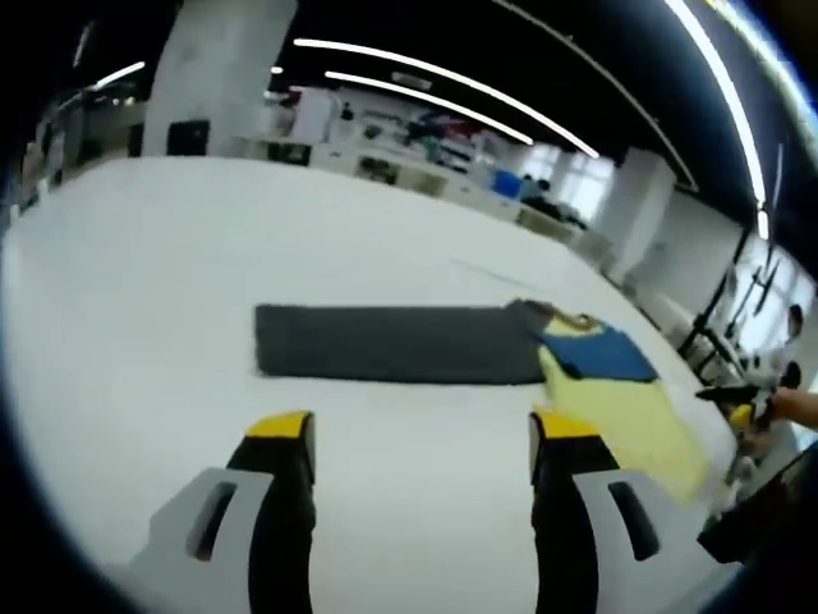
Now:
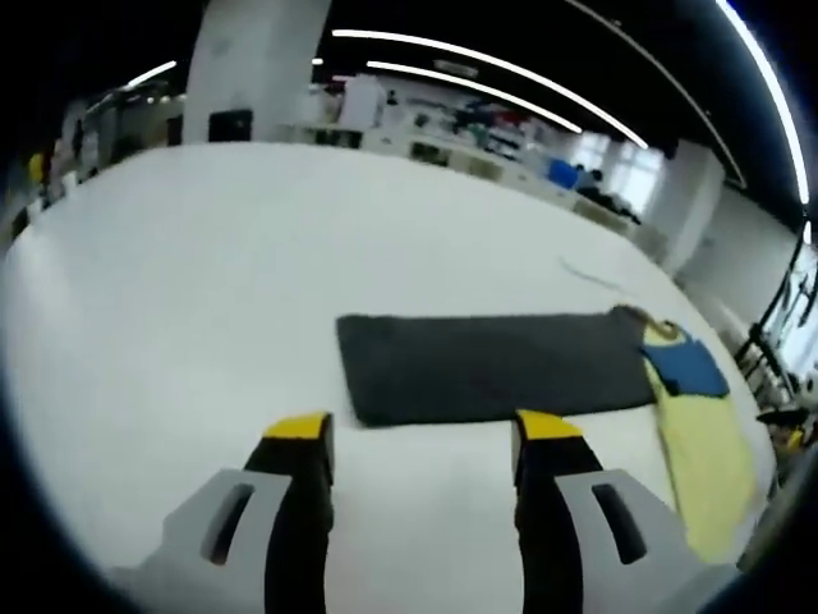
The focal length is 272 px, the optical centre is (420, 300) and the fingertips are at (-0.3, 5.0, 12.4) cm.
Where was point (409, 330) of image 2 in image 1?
[313, 316]
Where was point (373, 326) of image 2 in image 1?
[282, 313]
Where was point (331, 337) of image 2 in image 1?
[248, 324]
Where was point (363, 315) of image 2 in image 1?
[275, 304]
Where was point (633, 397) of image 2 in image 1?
[517, 375]
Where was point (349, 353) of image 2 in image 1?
[261, 333]
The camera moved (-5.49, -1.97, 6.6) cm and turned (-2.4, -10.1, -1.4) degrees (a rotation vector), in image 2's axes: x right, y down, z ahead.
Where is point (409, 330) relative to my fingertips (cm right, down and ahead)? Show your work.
In image 1: (313, 316)
Lens distortion: too large to triangulate
Depth by eye ~ 20.4 cm
Right of the camera = (x - centre x) * depth / focal length = (409 - 420) * 20.4 / 272 = -0.8 cm
Down from the camera = (y - centre y) * depth / focal length = (330 - 300) * 20.4 / 272 = 2.2 cm
From the fingertips = (right, down, depth) - fingertips = (-0.8, 2.2, 20.4) - (-0.3, 5.0, 12.4) = (-0.5, -2.8, 8.0) cm
Between the fingers? no
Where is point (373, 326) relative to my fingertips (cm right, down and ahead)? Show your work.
In image 1: (282, 313)
Lens distortion: too large to triangulate
Depth by eye ~ 19.8 cm
Right of the camera = (x - centre x) * depth / focal length = (373 - 420) * 19.8 / 272 = -3.4 cm
Down from the camera = (y - centre y) * depth / focal length = (326 - 300) * 19.8 / 272 = 1.9 cm
From the fingertips = (right, down, depth) - fingertips = (-3.4, 1.9, 19.8) - (-0.3, 5.0, 12.4) = (-3.1, -3.1, 7.4) cm
Between the fingers? no
